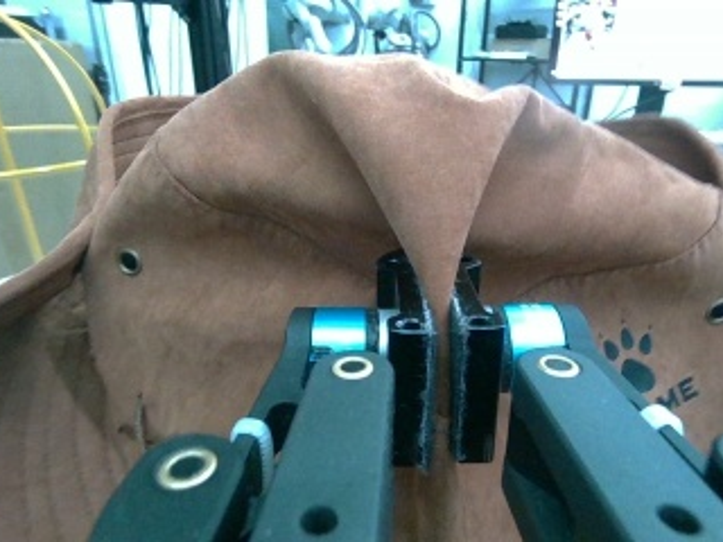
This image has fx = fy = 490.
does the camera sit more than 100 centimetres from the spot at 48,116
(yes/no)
Yes.

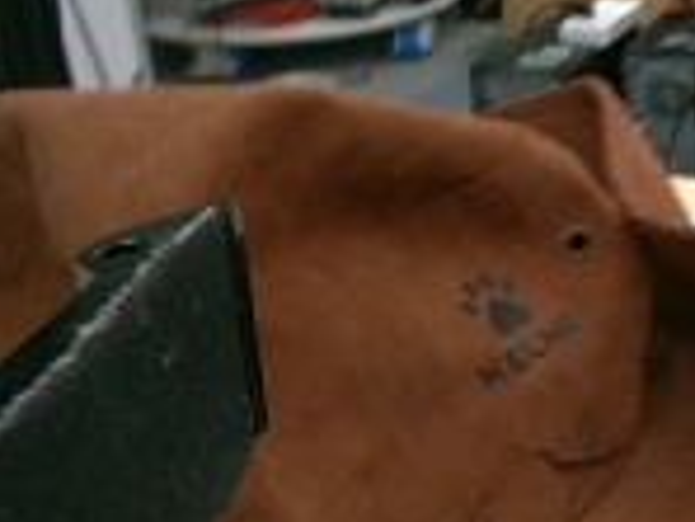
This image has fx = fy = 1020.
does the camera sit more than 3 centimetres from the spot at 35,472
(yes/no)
Yes.

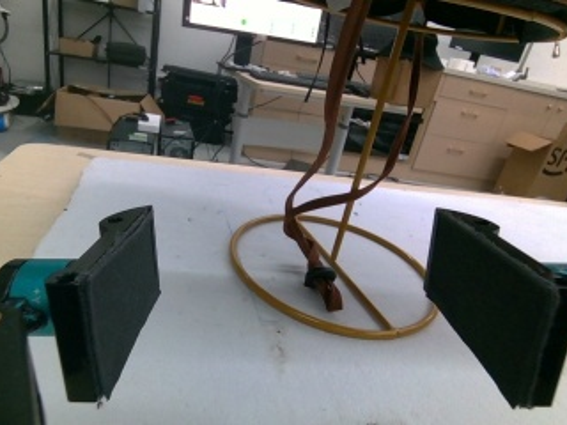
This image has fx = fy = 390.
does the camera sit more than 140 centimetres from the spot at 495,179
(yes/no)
Yes.

